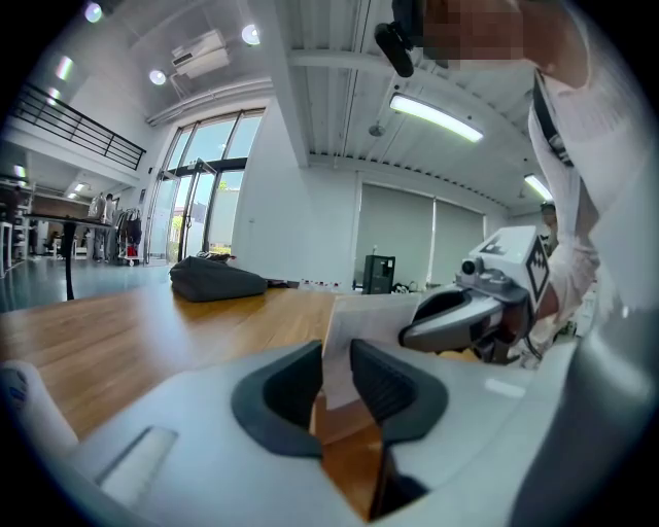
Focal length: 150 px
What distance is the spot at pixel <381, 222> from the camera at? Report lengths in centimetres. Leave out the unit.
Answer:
287.2
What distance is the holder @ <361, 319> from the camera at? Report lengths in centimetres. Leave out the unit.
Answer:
11.2
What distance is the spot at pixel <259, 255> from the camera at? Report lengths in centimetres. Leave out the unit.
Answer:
271.9
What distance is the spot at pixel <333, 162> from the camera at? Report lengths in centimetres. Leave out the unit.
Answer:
261.5
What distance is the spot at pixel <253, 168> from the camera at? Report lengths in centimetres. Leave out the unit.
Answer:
262.7
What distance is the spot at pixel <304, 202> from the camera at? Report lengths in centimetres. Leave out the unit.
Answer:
270.9
